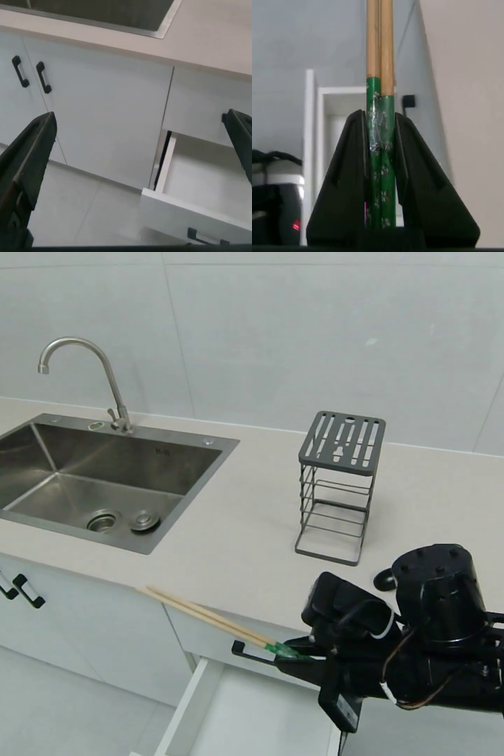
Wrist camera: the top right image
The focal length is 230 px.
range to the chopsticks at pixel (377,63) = 12.1 cm
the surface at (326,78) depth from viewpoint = 115.6 cm
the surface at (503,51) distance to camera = 32.8 cm
